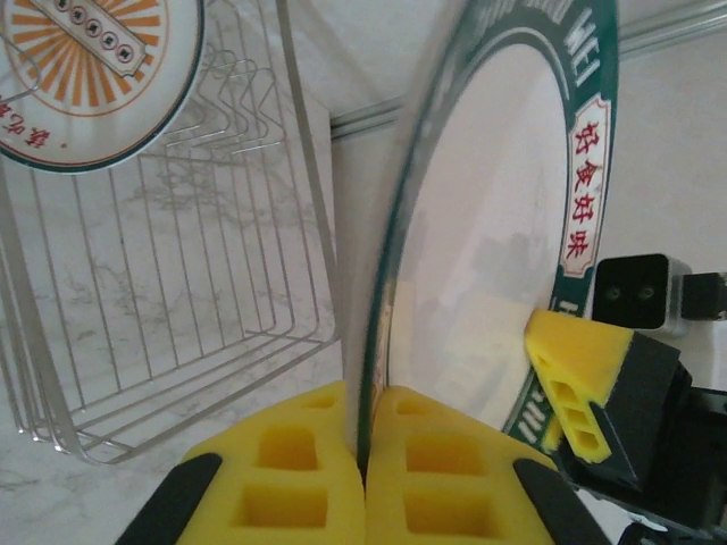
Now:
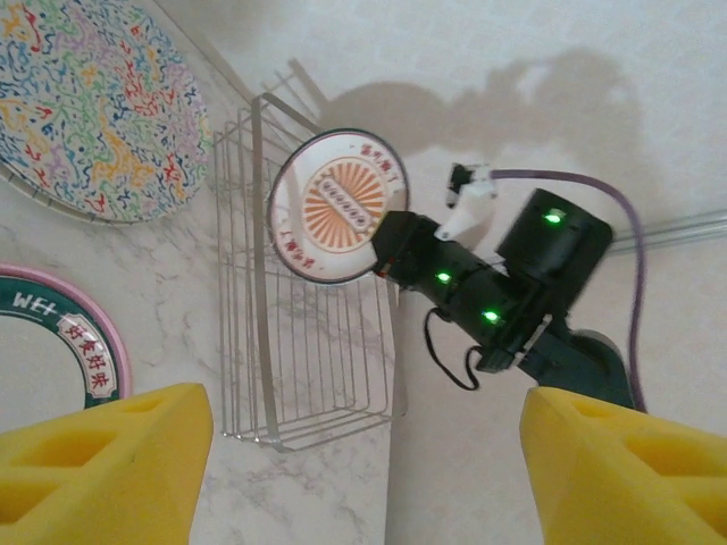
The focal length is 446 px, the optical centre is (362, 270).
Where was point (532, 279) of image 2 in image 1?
moved
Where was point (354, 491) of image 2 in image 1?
hidden
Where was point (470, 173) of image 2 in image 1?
out of view
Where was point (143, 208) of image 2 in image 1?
out of view
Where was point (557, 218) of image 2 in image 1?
moved
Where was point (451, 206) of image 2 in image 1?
out of view
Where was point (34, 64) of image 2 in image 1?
out of view
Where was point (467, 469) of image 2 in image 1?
hidden
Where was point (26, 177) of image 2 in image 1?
out of view
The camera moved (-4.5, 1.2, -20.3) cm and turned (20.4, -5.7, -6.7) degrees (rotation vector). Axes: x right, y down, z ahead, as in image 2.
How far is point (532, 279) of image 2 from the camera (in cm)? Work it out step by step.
In image 1: it moved, so can't triangulate
Depth by eye ≈ 32.8 cm
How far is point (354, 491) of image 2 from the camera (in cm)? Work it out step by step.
In image 1: hidden, so can't triangulate
Depth by eye ≈ 71.3 cm
